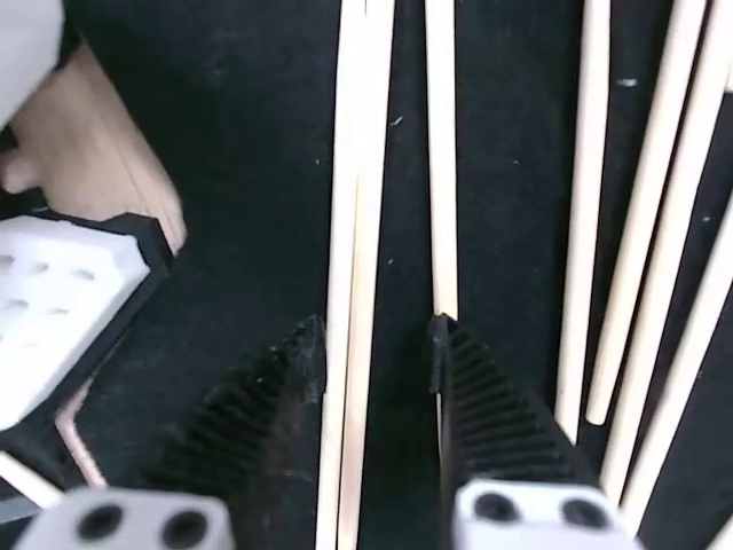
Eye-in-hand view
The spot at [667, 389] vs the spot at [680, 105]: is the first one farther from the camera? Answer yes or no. Yes.
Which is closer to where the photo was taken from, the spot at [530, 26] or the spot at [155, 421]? The spot at [530, 26].
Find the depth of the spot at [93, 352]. ~13.1 centimeters.
